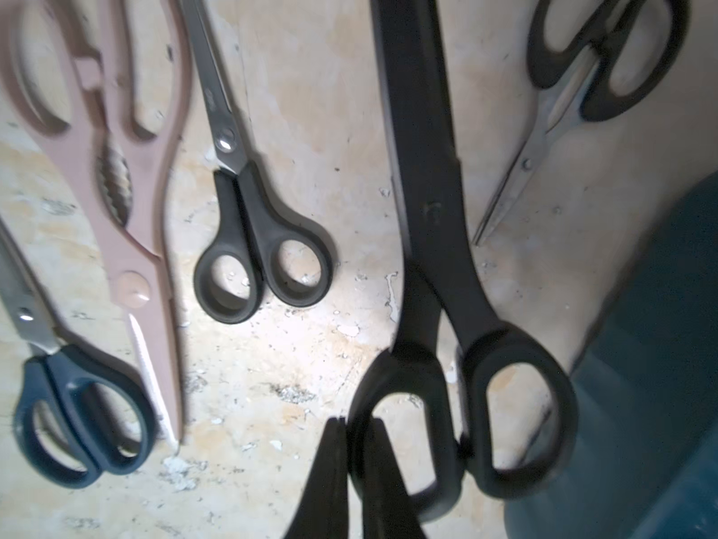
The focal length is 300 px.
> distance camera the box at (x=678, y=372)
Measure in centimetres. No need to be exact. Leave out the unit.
11
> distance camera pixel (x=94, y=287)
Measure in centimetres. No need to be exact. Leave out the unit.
15
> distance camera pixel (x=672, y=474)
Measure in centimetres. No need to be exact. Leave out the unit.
10
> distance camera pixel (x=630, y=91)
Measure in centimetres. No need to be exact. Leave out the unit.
13
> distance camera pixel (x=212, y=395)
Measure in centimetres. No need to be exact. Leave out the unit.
16
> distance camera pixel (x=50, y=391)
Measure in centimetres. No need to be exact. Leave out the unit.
15
